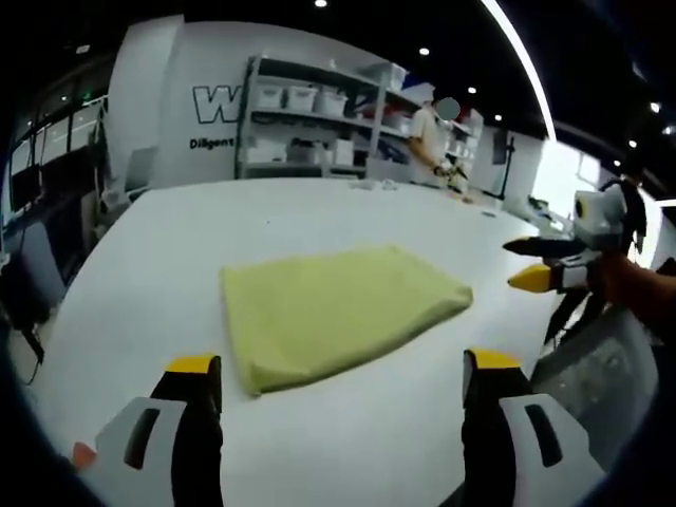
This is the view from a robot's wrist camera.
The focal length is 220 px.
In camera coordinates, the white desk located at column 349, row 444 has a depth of 5.4 inches.
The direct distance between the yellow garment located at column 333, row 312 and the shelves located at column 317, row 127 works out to 114.9 inches.
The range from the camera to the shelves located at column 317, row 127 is 102.7 inches.
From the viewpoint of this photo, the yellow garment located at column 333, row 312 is 11.1 inches away.
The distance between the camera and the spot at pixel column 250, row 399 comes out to 6.3 inches.
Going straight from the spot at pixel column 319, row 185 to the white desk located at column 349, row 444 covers 39.5 inches.
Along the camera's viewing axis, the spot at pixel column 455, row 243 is 23.5 inches out.
